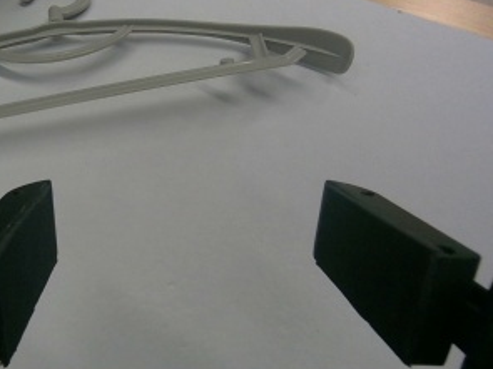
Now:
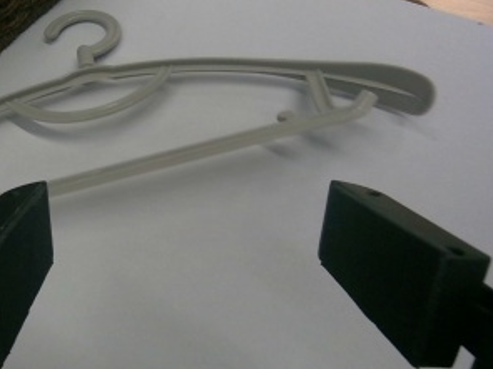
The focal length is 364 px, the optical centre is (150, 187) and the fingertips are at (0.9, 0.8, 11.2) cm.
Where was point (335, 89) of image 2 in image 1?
[273, 51]
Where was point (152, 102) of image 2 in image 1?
[113, 55]
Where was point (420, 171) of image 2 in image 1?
[342, 118]
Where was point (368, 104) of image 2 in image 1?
[297, 55]
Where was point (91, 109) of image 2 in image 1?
[56, 53]
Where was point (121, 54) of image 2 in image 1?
[88, 17]
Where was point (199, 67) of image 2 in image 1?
[156, 27]
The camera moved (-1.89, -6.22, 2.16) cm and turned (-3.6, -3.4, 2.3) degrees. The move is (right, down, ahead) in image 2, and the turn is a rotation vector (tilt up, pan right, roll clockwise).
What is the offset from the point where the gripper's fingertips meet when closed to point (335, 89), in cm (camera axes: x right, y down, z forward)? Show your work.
In image 1: (273, 51)
Lens distortion: small
Corrected for the turn = (273, 51) rotated by (3.6, 3.4, -2.3) degrees = (295, 15)
Shift in y = 15 - 89 = -74 px
Pixels from centre = 15 - 187 = -172 px
Depth = (focal length × move down - pixels from centre × move ahead) / shift = (364 × (-6.22) - (-172) × 2.16) / (-74) = (-2264.08 - (-371.52)) / (-74) = -1892.56 / (-74) = 25.6 cm
Right of the camera = (x - centre x) × depth / focal length = (335 - 150) × 25.6 / 364 = 13.0 cm
Down from the camera = (y - centre y) × depth / focal length = (89 - 187) × 25.6 / 364 = -6.9 cm
Offset = (right, down, depth) - fingertips = (13.0, -6.9, 25.6) - (0.9, 0.8, 11.2) = (12.1, -7.7, 14.4) cm
Between the fingers? no
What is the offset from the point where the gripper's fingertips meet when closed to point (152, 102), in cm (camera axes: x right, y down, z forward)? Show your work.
In image 1: (113, 55)
Lens distortion: small
Corrected for the turn = (113, 55) rotated by (3.6, 3.4, -2.3) degrees = (128, 30)
Shift in y = 30 - 102 = -72 px
Pixels from centre = 30 - 187 = -157 px
Depth = (focal length × move down - pixels from centre × move ahead) / shift = (364 × (-6.22) - (-157) × 2.16) / (-72) = (-2264.08 - (-339.12)) / (-72) = -1924.96 / (-72) = 26.7 cm
Right of the camera = (x - centre x) × depth / focal length = (152 - 150) × 26.7 / 364 = 0.1 cm
Down from the camera = (y - centre y) × depth / focal length = (102 - 187) × 26.7 / 364 = -6.2 cm
Offset = (right, down, depth) - fingertips = (0.1, -6.2, 26.7) - (0.9, 0.8, 11.2) = (-0.8, -7.0, 15.5) cm
Between the fingers? no
